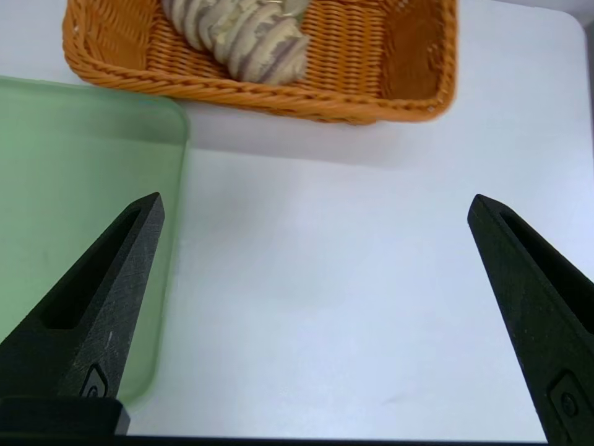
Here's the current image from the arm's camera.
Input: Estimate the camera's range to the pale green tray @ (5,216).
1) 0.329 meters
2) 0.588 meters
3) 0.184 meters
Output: 1
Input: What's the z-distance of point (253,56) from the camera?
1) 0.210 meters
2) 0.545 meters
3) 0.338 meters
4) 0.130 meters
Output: 3
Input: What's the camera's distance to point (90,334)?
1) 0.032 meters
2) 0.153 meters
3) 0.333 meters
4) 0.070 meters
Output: 4
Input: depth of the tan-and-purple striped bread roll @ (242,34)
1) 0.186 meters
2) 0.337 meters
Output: 2
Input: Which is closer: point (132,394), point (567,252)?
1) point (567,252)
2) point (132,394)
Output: 2
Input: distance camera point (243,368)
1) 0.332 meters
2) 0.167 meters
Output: 1
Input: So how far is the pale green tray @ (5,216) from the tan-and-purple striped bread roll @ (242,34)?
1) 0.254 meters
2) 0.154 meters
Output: 1
